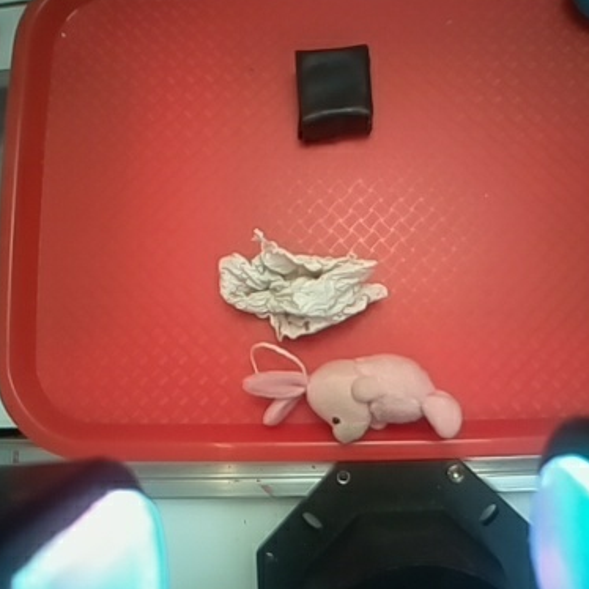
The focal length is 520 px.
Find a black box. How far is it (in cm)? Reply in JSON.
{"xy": [336, 92], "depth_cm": 28.7}
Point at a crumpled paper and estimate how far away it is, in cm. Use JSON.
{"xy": [296, 284], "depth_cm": 27.8}
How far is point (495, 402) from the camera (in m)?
0.29
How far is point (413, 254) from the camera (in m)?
0.30
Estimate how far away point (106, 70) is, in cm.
30.6
